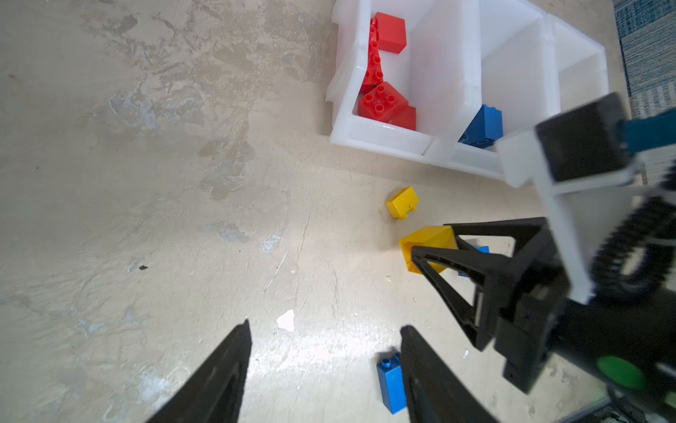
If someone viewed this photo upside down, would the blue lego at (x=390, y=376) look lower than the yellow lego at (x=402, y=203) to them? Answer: No.
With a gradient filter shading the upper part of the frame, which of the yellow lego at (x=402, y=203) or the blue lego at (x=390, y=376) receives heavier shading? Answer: The yellow lego.
